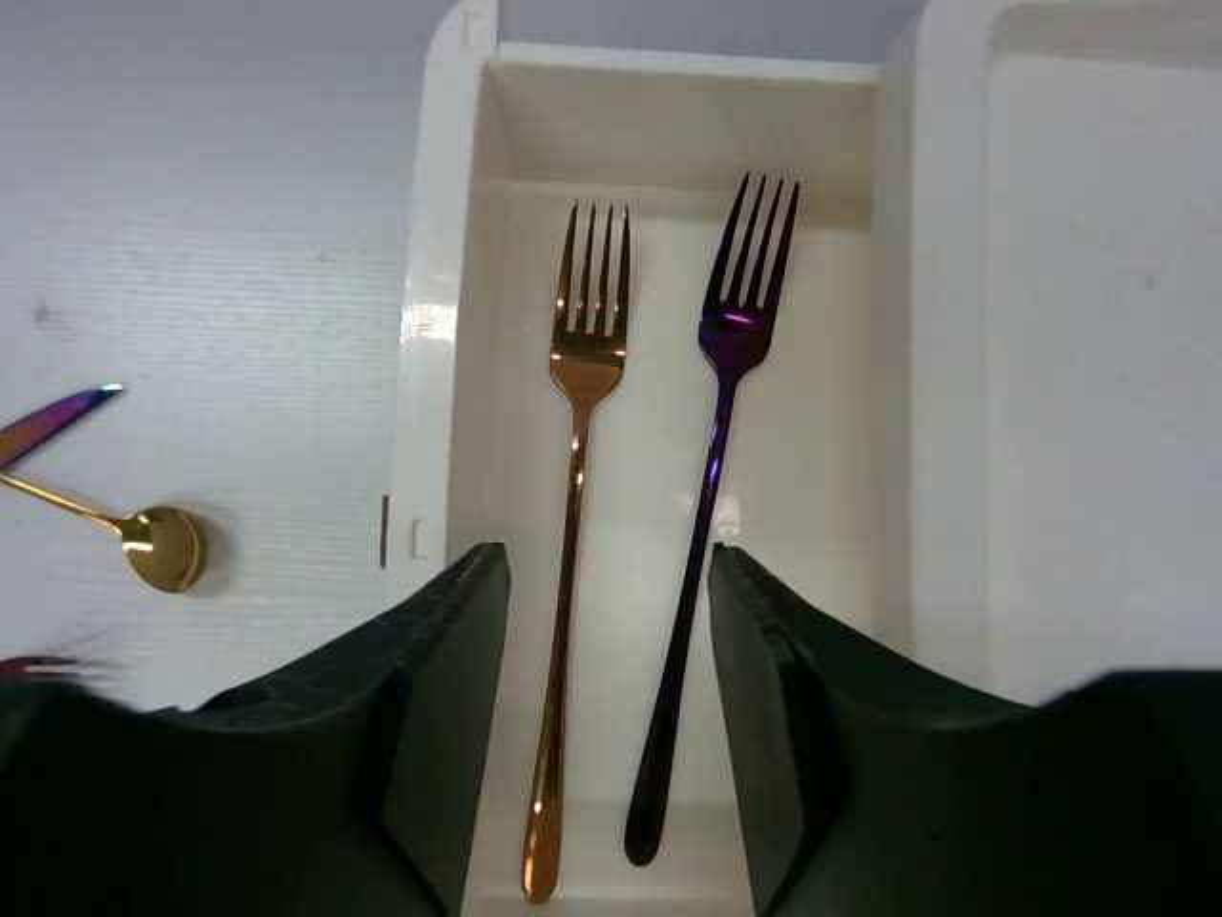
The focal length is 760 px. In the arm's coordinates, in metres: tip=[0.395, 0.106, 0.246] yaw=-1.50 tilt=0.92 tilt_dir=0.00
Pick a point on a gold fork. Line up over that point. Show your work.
Gold fork: at (579, 478)
Where the gripper would land: (581, 539)
Error right in the picture ≈ -0.001 m
Error up in the picture ≈ 0.019 m
Picture right, in the arm's axes = (cos(yaw), sin(yaw)) = (cos(-1.50), sin(-1.50)) = (0.071, -0.997)
Picture up, in the arm's axes = (-sin(yaw), cos(yaw)) = (0.997, 0.071)
Move = error right · picture right + error up · picture up = -0.001 · (0.071, -0.997) + 0.019 · (0.997, 0.071) = (0.019, 0.002) m
New position = tip + move = (0.395, 0.106) + (0.019, 0.002) = (0.414, 0.108) m
Distance to move = √(0.019² + 0.002²) = 0.019 m
Lined up before moving (within 0.02 m)? 0.019 < 0.02, so yes
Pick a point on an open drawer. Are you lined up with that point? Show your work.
Open drawer: at (841, 383)
Where the gripper would land: (581, 539)
Error right in the picture ≈ 0.083 m
Error up in the picture ≈ 0.049 m
Picture right, in the arm's axes = (cos(yaw), sin(yaw)) = (cos(-1.50), sin(-1.50)) = (0.071, -0.997)
Picture up, in the arm's axes = (-sin(yaw), cos(yaw)) = (0.997, 0.071)
Move = error right · picture right + error up · picture up = 0.083 · (0.071, -0.997) + 0.049 · (0.997, 0.071) = (0.055, -0.079) m
New position = tip + move = (0.395, 0.106) + (0.055, -0.079) = (0.450, 0.027) m
Distance to move = √(0.055² + (-0.079)²) = 0.096 m
Lined up (within 0.02 m)? 0.096 ≥ 0.02, so no
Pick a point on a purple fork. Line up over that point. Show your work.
Purple fork: at (736, 341)
Where the gripper would land: (581, 539)
Error right in the picture ≈ 0.049 m
Error up in the picture ≈ 0.063 m
Picture right, in the arm's axes = (cos(yaw), sin(yaw)) = (cos(-1.50), sin(-1.50)) = (0.071, -0.997)
Picture up, in the arm's axes = (-sin(yaw), cos(yaw)) = (0.997, 0.071)
Move = error right · picture right + error up · picture up = 0.049 · (0.071, -0.997) + 0.063 · (0.997, 0.071) = (0.066, -0.044) m
New position = tip + move = (0.395, 0.106) + (0.066, -0.044) = (0.461, 0.062) m
Distance to move = √(0.066² + (-0.044)²) = 0.079 m
Lined up before moving (within 0.02 m)? 0.079 ≥ 0.02, so no
